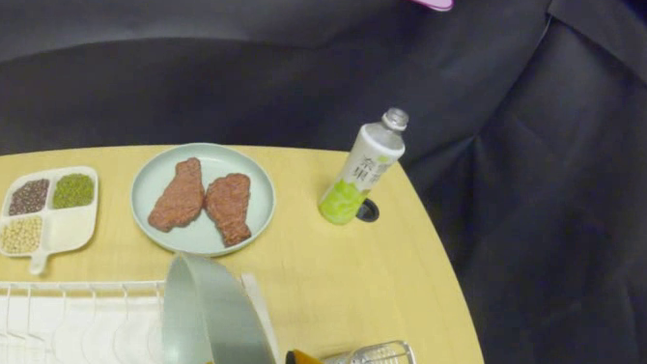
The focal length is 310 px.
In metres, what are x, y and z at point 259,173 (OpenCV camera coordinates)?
(-0.097, -0.017, 0.479)

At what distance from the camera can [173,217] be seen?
0.378 m

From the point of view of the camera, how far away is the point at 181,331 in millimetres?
188

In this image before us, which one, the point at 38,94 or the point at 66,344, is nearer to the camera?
the point at 66,344

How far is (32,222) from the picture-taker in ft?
0.973

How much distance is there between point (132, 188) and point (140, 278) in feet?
0.505

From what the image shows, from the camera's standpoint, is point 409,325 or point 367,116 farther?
point 367,116

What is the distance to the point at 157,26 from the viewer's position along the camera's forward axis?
1.280ft

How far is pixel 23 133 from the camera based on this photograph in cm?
39.3

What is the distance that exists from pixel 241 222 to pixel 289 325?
170 millimetres

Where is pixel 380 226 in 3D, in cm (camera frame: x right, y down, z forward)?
(9.6, 8.4, 51.4)

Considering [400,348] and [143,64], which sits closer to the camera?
[400,348]

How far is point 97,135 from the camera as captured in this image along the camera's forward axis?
49.1 centimetres

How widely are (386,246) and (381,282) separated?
2.96 inches

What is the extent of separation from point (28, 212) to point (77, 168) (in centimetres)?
12.3

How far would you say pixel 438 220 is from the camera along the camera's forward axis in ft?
3.335

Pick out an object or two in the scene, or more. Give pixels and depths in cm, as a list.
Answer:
- white dish rack [24, 363]: 15.6 cm
- pale green plate [227, 344]: 9.2 cm

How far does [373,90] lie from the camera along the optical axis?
0.652 m
